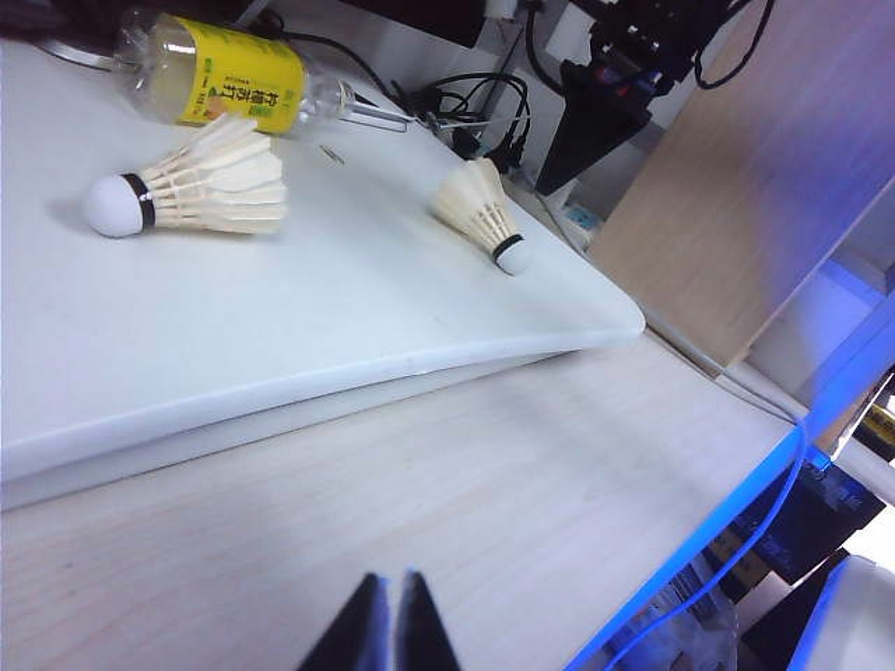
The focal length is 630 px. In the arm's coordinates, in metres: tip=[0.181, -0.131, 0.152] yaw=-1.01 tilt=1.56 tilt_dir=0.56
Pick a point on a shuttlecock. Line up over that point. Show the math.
Shuttlecock: pixel (218, 182)
Going straight down, the gripper lands: below the image
Error right in the image: about -0.097 m
Error up in the image: about 0.237 m
Image right, in the arm's axes = (cos(yaw), sin(yaw)) = (cos(-1.01), sin(-1.01)) = (0.532, -0.847)
Image up, in the arm's axes = (-sin(yaw), cos(yaw)) = (0.847, 0.532)
Move = error right * image right + error up * image up = -0.097 * (0.532, -0.847) + 0.237 * (0.847, 0.532) = (0.149, 0.208) m
New position = tip + move = (0.181, -0.131) + (0.149, 0.208) = (0.330, 0.077) m
Length of the move = sqrt(0.149^2 + 0.208^2) = 0.256 m
Lined up already (within 0.02 m)? 0.256 >= 0.02, so no
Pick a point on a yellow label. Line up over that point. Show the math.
Yellow label: pixel (249, 76)
Going straight down, the gripper lands: below the image
Error right in the image: about -0.131 m
Error up in the image: about 0.386 m
Image right, in the arm's axes = (cos(yaw), sin(yaw)) = (cos(-1.01), sin(-1.01)) = (0.532, -0.847)
Image up, in the arm's axes = (-sin(yaw), cos(yaw)) = (0.847, 0.532)
Move = error right * image right + error up * image up = -0.131 * (0.532, -0.847) + 0.386 * (0.847, 0.532) = (0.257, 0.316) m
New position = tip + move = (0.181, -0.131) + (0.257, 0.316) = (0.438, 0.185) m
Length of the move = sqrt(0.257^2 + 0.316^2) = 0.407 m
Lined up already (within 0.02 m)? 0.407 >= 0.02, so no
